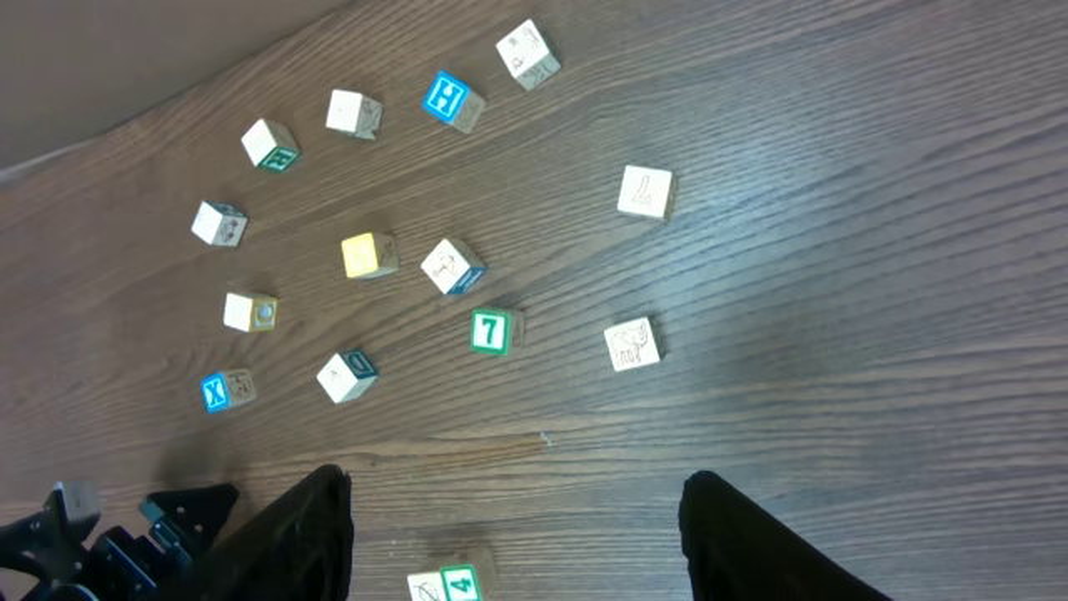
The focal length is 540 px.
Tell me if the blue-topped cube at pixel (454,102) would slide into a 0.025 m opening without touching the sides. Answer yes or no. No.
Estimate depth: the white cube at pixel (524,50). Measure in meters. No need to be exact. 0.37 m.
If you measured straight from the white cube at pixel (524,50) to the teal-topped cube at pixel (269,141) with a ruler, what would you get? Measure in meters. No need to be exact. 0.24 m.
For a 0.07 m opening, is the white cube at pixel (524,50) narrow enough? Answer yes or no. Yes.
